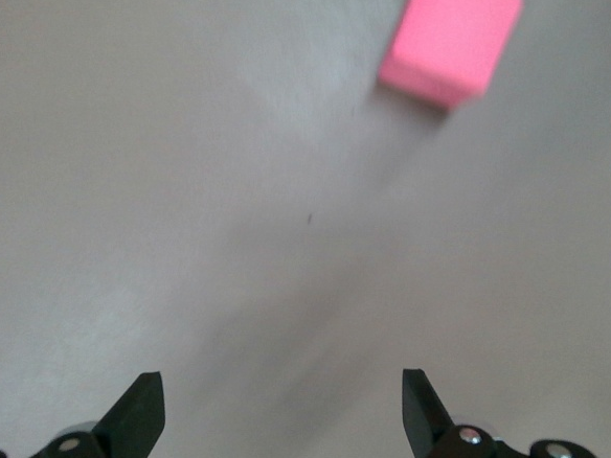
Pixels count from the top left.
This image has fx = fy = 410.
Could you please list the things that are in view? In view are a pink block, two black gripper fingers with screws, and a plain grey surface with a small dark speck.
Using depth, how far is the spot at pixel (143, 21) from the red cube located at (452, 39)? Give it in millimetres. 217 millimetres
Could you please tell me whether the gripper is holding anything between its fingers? No, there is nothing between the gripper's fingers.
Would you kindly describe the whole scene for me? The view looks onto a plain, greyish surface with soft shadows and a tiny dark speck near the middle. A bright pink block sits at the top, cut off by the edge of the photo. Two black gripper fingers with metal screws reach in from the bottom corners.
